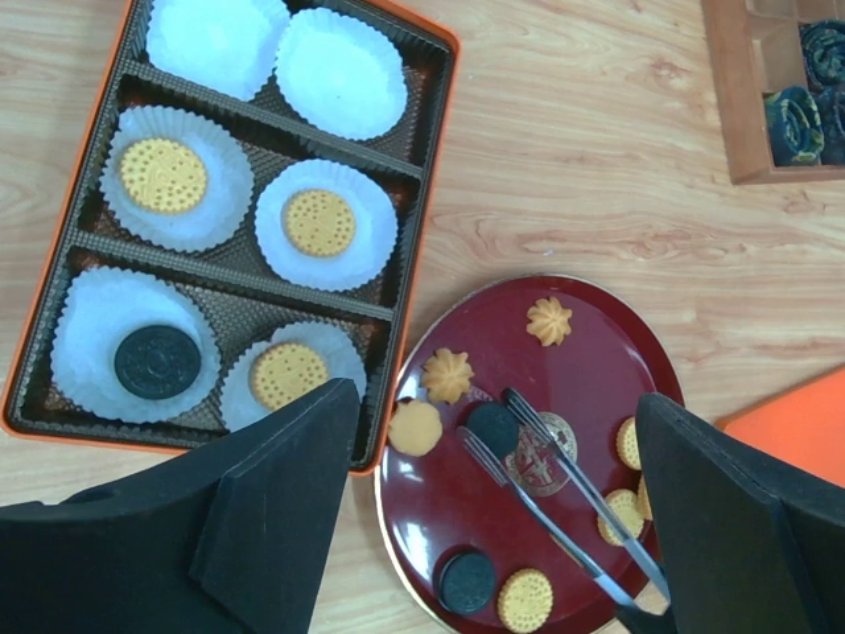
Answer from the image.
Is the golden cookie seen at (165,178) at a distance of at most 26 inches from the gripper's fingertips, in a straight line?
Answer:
Yes
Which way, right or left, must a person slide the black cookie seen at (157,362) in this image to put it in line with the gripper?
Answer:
Right
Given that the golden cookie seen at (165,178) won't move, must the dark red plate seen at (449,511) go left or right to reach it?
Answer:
Left
